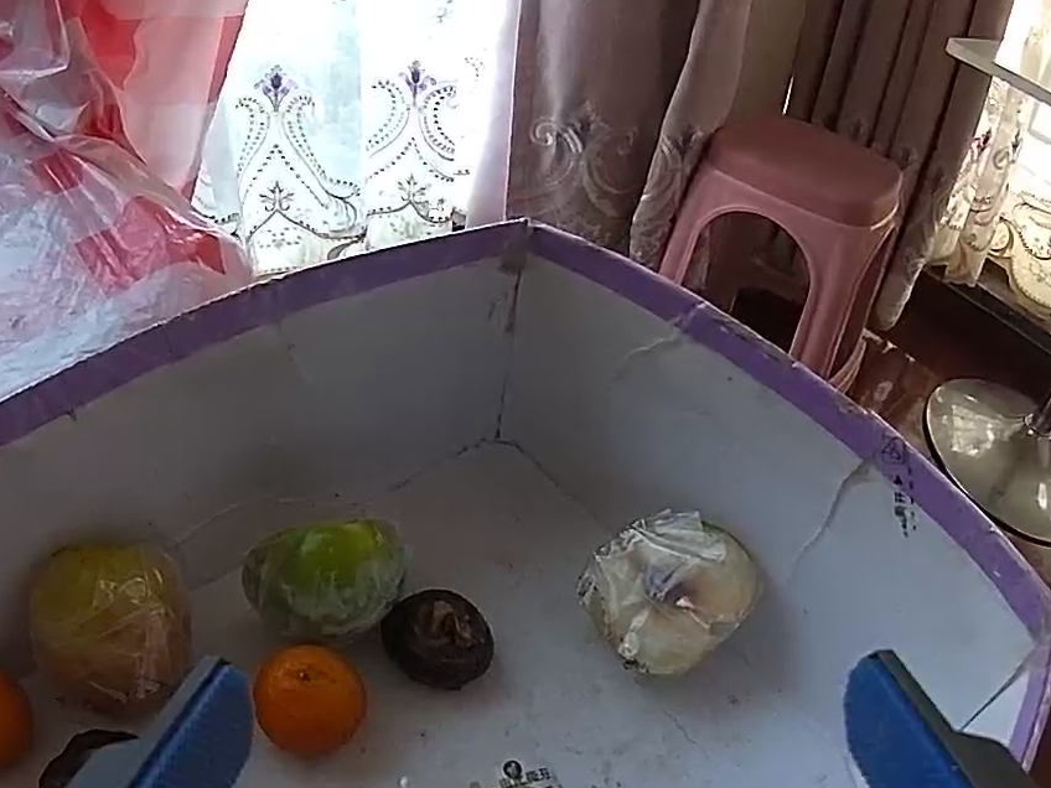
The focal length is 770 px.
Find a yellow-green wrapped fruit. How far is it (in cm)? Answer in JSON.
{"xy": [107, 625], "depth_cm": 21.5}
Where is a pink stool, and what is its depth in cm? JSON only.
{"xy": [788, 198], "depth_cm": 95.8}
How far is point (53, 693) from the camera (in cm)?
23.4
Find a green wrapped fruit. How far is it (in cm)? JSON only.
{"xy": [325, 575], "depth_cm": 23.8}
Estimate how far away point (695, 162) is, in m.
1.019
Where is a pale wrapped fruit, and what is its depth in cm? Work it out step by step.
Position in the image: (671, 595)
Opposite edges: (605, 639), (737, 536)
Apparent span = √((737 − 605)² + (639 − 536)²) = 167 px
True span ≈ 6.2 cm
Distance from the camera = focal length × true span ÷ apparent span = 770 × 6.2 ÷ 167 = 28.6 cm
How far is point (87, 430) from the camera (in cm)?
21.4
